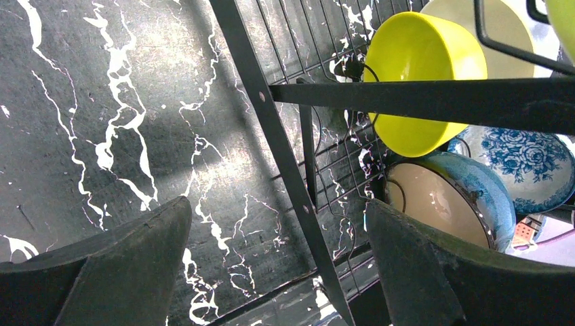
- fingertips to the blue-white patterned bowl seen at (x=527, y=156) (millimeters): 332
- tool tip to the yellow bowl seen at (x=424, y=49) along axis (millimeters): 155
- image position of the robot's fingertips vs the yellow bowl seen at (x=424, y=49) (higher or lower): lower
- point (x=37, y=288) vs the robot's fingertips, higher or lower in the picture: lower
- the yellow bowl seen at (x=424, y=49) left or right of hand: right
